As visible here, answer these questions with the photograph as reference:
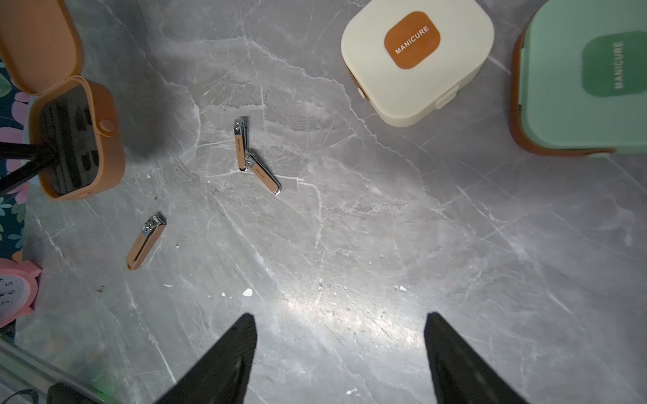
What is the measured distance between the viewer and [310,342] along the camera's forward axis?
0.795 feet

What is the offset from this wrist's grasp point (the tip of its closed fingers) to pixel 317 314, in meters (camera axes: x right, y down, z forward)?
(-0.012, 0.064, 0.145)

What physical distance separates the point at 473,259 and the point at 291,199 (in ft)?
0.601

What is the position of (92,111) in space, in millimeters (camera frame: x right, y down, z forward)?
(-230, -78, 220)

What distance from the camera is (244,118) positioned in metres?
0.274

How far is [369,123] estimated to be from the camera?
0.230 metres

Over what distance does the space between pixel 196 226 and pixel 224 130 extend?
121mm

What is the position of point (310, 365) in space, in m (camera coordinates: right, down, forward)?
(-0.020, 0.166, 0.241)

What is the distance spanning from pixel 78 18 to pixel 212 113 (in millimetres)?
336

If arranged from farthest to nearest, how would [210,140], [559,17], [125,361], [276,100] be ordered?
[125,361] > [210,140] > [276,100] > [559,17]

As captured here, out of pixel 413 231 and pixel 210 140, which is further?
pixel 210 140

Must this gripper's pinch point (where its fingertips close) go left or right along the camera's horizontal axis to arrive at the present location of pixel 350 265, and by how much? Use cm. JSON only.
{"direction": "right", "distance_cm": 2.1}

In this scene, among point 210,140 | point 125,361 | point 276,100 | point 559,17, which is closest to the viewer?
point 559,17

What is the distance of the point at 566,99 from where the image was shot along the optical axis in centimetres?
16.2

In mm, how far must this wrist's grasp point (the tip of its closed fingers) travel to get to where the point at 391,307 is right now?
146

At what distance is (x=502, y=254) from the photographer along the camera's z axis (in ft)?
0.639

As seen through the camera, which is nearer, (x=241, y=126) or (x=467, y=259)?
(x=467, y=259)

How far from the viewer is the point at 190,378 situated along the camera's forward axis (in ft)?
0.229

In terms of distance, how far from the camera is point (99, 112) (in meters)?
0.223

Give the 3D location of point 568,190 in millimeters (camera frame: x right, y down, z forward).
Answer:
(193, -6, 182)

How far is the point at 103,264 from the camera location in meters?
0.344

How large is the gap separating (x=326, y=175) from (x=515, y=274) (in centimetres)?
18.7

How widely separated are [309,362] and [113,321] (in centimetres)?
31.3

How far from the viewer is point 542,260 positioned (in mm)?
187

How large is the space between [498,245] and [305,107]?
223mm

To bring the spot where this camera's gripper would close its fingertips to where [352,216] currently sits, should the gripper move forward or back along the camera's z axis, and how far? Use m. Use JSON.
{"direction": "forward", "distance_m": 0.137}
